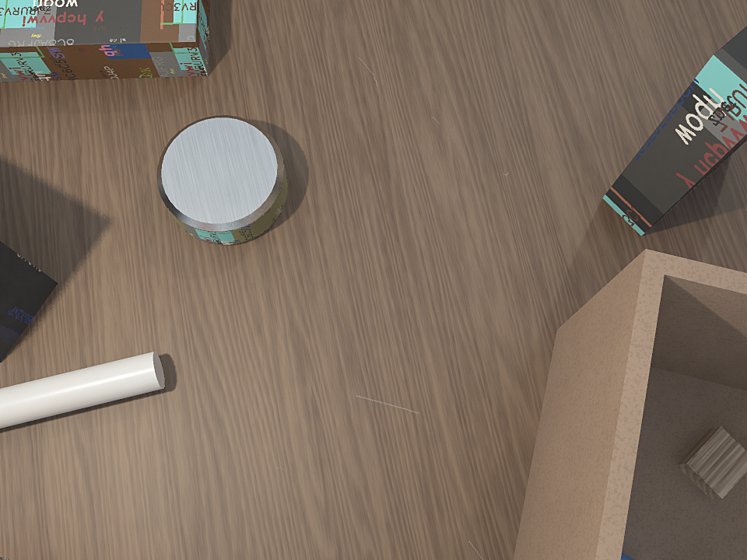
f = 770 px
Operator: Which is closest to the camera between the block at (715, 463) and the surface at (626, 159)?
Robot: the block at (715, 463)
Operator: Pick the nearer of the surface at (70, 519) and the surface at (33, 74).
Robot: the surface at (70, 519)
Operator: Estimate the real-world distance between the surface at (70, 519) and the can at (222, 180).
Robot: 236 millimeters
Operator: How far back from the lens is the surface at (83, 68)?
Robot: 554 millimeters
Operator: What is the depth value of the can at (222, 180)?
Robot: 509 millimeters
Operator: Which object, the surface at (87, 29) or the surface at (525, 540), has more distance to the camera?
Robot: the surface at (87, 29)
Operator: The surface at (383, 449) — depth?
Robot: 495 millimeters
